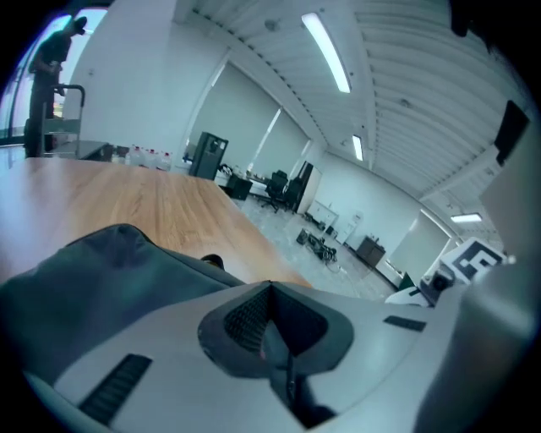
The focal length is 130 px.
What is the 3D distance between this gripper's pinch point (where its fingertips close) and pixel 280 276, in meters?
0.222

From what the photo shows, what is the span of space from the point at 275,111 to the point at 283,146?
110.6cm

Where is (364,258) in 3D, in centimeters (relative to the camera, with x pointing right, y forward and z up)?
(291.8, 327.2, -121.8)

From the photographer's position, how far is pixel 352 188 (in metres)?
3.991

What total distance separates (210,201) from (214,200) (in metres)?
0.023

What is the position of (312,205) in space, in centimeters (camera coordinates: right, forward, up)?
(161.8, 462.6, 47.5)

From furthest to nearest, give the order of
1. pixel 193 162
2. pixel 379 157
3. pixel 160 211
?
pixel 379 157
pixel 193 162
pixel 160 211

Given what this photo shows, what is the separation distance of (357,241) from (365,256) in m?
0.601

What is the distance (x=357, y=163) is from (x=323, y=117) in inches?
82.88

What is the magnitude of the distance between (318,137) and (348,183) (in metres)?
1.987

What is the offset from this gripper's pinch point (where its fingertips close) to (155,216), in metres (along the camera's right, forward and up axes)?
(-0.284, 0.138, 0.059)

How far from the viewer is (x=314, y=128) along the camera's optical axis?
11.936 ft

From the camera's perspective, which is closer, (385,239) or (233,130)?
(233,130)

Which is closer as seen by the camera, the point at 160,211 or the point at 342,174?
the point at 160,211

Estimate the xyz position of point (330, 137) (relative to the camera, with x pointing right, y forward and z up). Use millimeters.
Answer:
(2160, 3767, 2847)

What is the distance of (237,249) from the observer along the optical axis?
0.314 metres

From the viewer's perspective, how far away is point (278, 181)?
363.8cm

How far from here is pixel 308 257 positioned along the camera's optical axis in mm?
2266

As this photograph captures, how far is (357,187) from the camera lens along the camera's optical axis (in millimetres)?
3881

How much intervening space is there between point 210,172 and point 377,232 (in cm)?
484.2

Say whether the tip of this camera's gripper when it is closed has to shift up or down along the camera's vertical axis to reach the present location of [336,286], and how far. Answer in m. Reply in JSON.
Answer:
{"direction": "down", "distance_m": 1.073}

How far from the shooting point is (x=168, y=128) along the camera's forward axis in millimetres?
1565

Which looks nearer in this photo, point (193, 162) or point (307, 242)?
point (193, 162)

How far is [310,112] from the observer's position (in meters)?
2.978

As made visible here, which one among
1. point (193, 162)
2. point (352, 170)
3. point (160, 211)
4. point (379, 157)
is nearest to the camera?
point (160, 211)

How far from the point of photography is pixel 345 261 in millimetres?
2831

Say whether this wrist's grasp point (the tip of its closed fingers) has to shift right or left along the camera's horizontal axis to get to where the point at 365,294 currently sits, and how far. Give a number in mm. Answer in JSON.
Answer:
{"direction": "right", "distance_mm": 1865}
